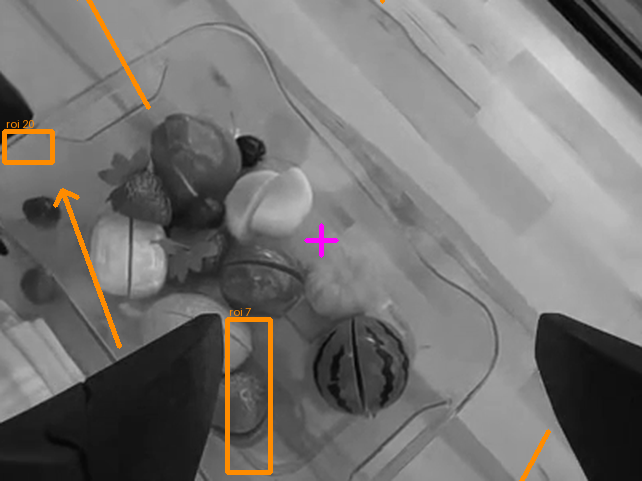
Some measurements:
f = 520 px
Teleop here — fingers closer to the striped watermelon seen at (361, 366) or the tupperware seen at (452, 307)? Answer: the striped watermelon
